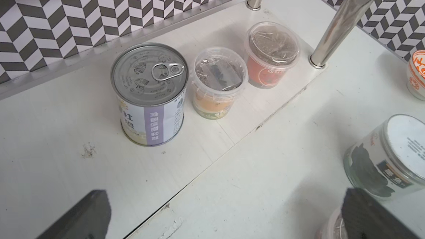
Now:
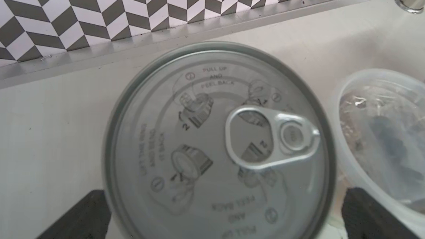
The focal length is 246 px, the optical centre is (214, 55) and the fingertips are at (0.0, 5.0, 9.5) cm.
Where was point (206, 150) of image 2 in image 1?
[146, 78]
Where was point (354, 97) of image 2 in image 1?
[203, 59]
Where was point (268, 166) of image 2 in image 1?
[167, 78]
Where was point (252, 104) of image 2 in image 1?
[160, 62]
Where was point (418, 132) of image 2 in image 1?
[228, 67]
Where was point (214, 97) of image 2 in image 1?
[145, 63]
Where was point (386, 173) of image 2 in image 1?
[214, 83]
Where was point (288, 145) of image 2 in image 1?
[174, 72]
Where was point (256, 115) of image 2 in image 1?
[162, 65]
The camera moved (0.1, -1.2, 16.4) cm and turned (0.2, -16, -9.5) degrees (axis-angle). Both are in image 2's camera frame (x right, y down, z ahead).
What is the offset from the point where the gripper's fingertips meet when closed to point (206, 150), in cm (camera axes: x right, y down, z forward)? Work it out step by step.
In image 1: (146, 78)
Lens distortion: small
Without the rotation = (146, 78) rotated by (-0.2, 16, 9.5) degrees = (213, 72)
Shift in y = 72 − 150 = -78 px
Pixels from centre = 72 − 55 = 17 px
Depth = (focal length × move down − pixels from centre × move ahead) ÷ shift = (246 × (-1.2) − 17 × 16.4) ÷ (-78) = (-295.2 − 278.8) ÷ (-78) = -574 ÷ (-78) = 7.4 cm
Right of the camera = (x − centre x) × depth ÷ focal length = (206 − 214) × 7.4 ÷ 246 = -0.2 cm
Down from the camera = (y − centre y) × depth ÷ focal length = (150 − 55) × 7.4 ÷ 246 = 2.9 cm
From the fingertips = (right, down, depth) − fingertips = (-0.2, 2.9, 7.4) − (0.0, 5.0, 9.5) = (-0.2, -2.1, -2.1) cm
Is that point where the fingertips would close? no
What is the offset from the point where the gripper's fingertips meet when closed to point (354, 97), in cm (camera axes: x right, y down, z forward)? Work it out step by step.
In image 1: (203, 59)
Lens distortion: small
Without the rotation = (203, 59) rotated by (-0.2, 16, 9.5) degrees = (272, 64)
Shift in x = 272 − 354 = -82 px
Pixels from centre = 272 − 214 = 58 px
Depth = (focal length × move right − pixels from centre × move ahead) ÷ shift = (246 × 0.1 − 58 × 16.4) ÷ (-82) = (24.6 − 951.2) ÷ (-82) = -926.6 ÷ (-82) = 11.3 cm
Right of the camera = (x − centre x) × depth ÷ focal length = (354 − 214) × 11.3 ÷ 246 = 6.4 cm
Down from the camera = (y − centre y) × depth ÷ focal length = (97 − 55) × 11.3 ÷ 246 = 1.9 cm
From the fingertips = (right, down, depth) − fingertips = (6.4, 1.9, 11.3) − (0.0, 5.0, 9.5) = (6.4, -3.1, 1.8) cm
Is that point where the fingertips would close? no
